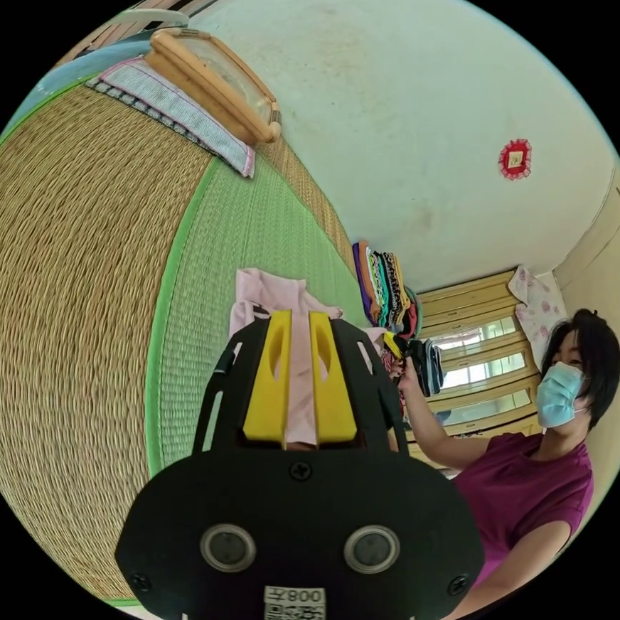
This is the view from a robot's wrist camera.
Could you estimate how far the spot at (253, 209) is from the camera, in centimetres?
about 39.9 centimetres
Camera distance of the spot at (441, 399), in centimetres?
about 194.9 centimetres
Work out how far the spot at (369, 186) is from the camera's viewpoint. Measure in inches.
about 38.9 inches
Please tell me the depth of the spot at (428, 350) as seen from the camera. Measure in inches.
about 66.9 inches
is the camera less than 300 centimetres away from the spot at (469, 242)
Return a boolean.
true
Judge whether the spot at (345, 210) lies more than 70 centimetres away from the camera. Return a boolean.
true
